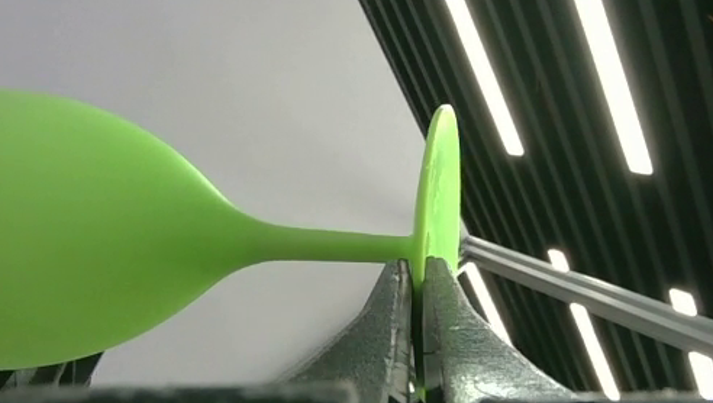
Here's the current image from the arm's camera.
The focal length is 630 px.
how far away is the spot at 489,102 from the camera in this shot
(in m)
2.69m
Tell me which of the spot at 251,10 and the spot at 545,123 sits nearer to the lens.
The spot at 251,10
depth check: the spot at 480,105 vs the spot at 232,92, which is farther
The spot at 480,105
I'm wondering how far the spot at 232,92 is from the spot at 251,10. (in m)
0.11m
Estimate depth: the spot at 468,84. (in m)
2.77m
